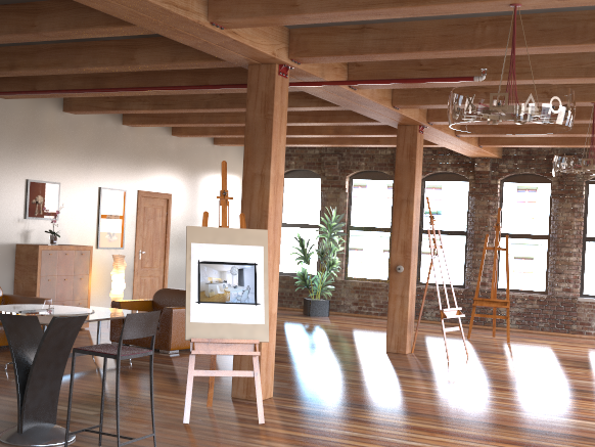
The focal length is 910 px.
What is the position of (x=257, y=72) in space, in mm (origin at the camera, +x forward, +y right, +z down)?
(8330, -373, -1390)

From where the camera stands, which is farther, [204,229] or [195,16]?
[204,229]

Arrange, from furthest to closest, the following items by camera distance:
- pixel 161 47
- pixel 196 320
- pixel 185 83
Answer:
pixel 185 83 > pixel 161 47 > pixel 196 320

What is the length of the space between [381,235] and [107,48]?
31.4ft

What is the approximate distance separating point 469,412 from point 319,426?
170cm

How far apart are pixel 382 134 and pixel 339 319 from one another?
4188mm

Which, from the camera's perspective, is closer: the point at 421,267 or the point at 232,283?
the point at 232,283

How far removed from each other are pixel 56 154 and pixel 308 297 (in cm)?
687

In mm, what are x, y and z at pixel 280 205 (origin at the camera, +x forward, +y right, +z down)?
(8458, -160, -171)

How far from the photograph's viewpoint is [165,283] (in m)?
15.6

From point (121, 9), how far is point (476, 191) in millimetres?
11305

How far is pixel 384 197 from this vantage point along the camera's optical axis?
17710 millimetres

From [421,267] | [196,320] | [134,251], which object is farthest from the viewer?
[421,267]

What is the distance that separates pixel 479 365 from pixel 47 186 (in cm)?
637

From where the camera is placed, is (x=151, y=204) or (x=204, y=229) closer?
(x=204, y=229)

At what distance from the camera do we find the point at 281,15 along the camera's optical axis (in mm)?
6614

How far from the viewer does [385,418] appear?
7803 mm

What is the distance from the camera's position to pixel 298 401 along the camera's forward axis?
8356 mm

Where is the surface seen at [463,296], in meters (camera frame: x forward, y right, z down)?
(16.83, 3.05, 1.34)

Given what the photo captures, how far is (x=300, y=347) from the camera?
12.3 m

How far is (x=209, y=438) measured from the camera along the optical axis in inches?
262

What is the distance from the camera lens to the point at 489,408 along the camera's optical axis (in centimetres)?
858

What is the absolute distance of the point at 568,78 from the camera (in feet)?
28.3
